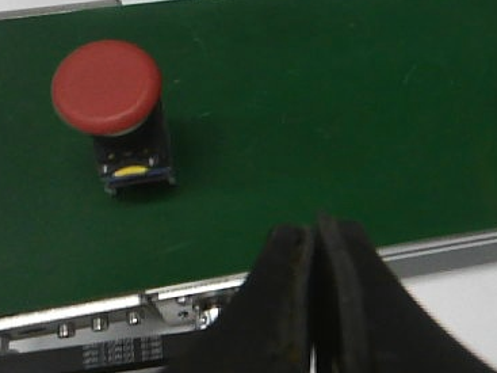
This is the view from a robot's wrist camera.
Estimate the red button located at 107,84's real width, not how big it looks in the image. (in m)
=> 0.040
